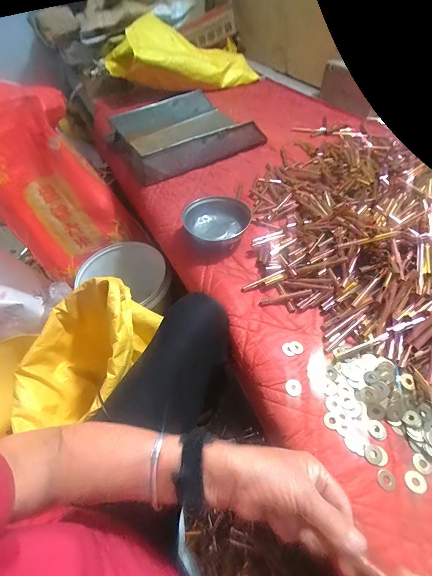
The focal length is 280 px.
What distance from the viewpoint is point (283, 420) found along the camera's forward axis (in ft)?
1.26

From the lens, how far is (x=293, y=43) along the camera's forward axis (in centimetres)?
118.6

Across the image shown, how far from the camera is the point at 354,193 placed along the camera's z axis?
62.7 cm

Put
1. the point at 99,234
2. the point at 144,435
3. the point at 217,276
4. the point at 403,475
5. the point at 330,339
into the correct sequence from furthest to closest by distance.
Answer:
1. the point at 99,234
2. the point at 217,276
3. the point at 330,339
4. the point at 403,475
5. the point at 144,435

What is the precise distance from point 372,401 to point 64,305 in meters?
0.60

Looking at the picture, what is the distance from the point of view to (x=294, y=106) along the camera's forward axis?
3.350 ft

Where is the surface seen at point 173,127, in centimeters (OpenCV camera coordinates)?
(-14.6, -54.6, 93.7)

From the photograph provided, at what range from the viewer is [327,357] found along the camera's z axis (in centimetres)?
42.9

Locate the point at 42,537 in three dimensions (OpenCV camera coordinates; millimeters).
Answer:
(-136, 195, 215)

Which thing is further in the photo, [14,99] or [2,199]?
[2,199]

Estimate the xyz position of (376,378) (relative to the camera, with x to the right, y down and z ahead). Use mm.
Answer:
(228, 128, 391)

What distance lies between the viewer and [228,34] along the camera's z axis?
1332mm

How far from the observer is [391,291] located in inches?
17.46

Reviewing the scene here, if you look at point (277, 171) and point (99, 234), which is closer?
point (277, 171)

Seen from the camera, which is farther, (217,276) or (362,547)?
(217,276)

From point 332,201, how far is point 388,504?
0.54 meters

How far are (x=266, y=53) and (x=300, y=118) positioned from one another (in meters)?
0.60

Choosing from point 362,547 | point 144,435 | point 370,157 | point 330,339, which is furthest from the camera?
point 370,157

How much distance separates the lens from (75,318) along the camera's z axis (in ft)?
2.01

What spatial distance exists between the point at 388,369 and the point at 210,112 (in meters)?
0.97

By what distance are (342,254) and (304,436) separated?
0.30 metres

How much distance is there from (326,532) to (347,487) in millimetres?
127

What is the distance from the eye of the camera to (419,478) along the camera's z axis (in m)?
0.33
